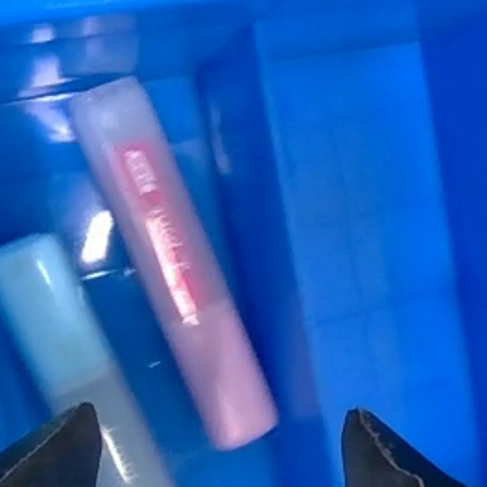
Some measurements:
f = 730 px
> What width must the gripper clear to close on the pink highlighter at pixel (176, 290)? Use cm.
2.3 centimetres
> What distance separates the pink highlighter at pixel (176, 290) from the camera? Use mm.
215 millimetres
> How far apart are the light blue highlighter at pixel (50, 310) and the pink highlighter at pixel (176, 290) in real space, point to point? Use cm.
3.7 centimetres
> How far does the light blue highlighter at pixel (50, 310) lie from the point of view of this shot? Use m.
0.203 metres
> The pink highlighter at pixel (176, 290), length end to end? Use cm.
11.4 centimetres
